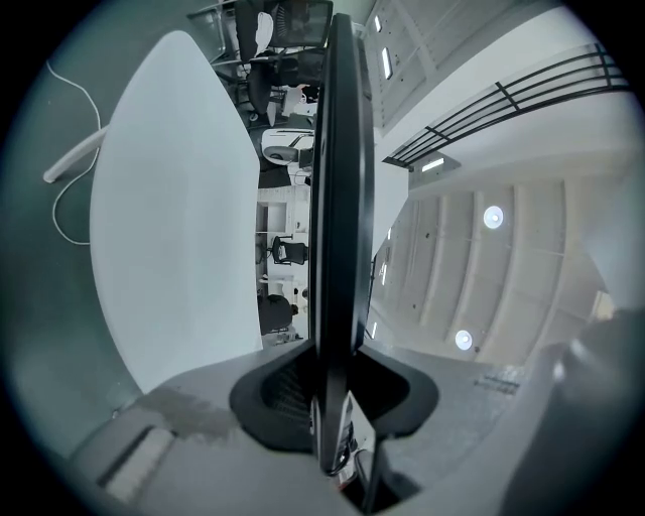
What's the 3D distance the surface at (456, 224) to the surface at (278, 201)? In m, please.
5.58 m.
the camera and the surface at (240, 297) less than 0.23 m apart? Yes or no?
No.
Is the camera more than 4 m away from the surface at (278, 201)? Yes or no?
No.
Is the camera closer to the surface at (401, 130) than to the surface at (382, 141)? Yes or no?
Yes.
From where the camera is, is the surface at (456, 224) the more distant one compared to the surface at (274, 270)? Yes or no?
Yes.
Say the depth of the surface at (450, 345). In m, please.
4.01 m.
